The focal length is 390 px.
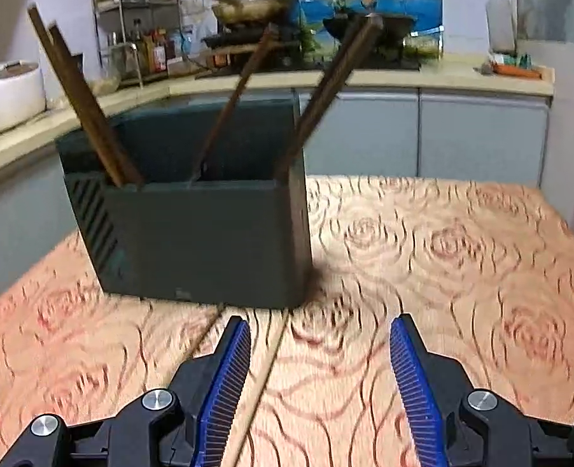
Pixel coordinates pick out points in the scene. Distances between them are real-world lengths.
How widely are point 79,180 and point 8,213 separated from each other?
1.909ft

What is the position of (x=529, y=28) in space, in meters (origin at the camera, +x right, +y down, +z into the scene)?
(0.828, -0.722, 1.036)

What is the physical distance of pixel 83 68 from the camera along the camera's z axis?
125.3 centimetres

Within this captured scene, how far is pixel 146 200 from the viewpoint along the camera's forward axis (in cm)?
29.7

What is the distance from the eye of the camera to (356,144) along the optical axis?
1.116 metres

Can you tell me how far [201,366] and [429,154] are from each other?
3.565ft

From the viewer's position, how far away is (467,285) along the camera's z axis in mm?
323

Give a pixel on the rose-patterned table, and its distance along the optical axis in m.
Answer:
[483, 258], 0.356 m

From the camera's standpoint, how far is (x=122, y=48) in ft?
4.254

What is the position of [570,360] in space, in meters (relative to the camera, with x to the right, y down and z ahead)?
(0.208, 0.096, 0.223)

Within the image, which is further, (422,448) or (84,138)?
(84,138)

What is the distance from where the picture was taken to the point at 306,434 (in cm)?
21.6

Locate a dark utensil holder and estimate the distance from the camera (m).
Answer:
(202, 232), 0.299 m

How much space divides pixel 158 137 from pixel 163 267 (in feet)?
0.362

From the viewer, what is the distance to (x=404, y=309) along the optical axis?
0.308m

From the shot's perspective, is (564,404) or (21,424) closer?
(564,404)

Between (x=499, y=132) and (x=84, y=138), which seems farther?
(x=499, y=132)

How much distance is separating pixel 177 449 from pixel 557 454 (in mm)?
79

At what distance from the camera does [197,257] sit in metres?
0.314
